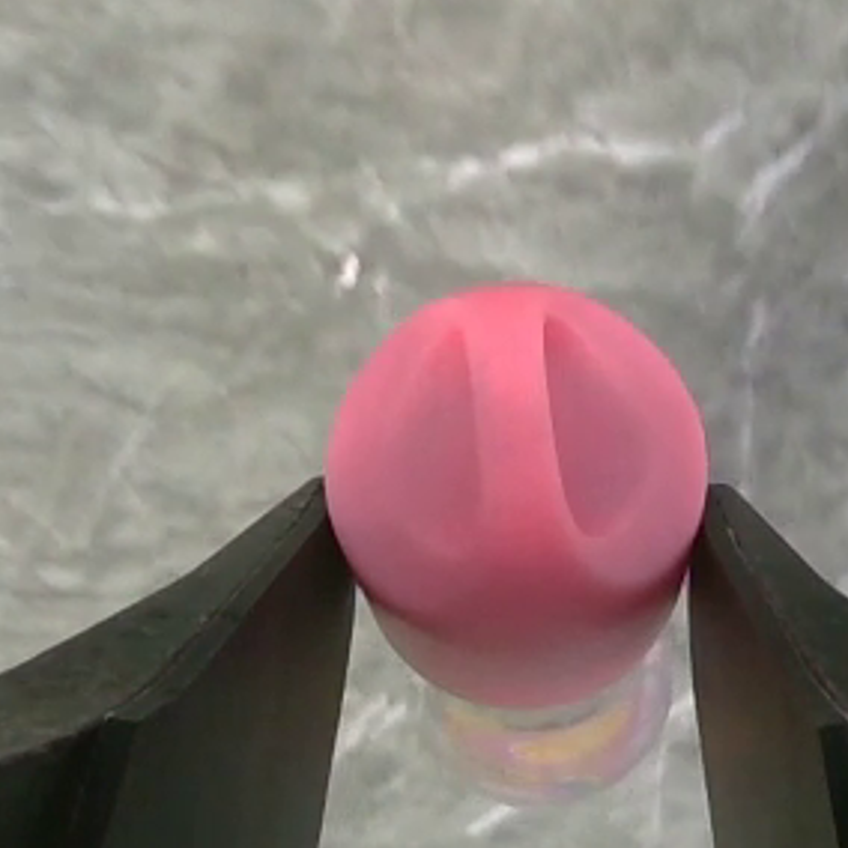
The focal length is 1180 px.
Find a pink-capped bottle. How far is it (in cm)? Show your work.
Position in the image: (515, 458)
Endpoints: (375, 611), (705, 457)
Size in the image = sqrt((705 - 375)^2 + (611 - 457)^2) = 364 px
Actual size: about 3.9 cm
Depth = focal length * actual size / size in the image = 1180 * 3.9 / 364 = 12.6 cm
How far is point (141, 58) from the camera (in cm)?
22.2
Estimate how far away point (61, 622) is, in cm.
26.5
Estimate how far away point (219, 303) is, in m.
0.24
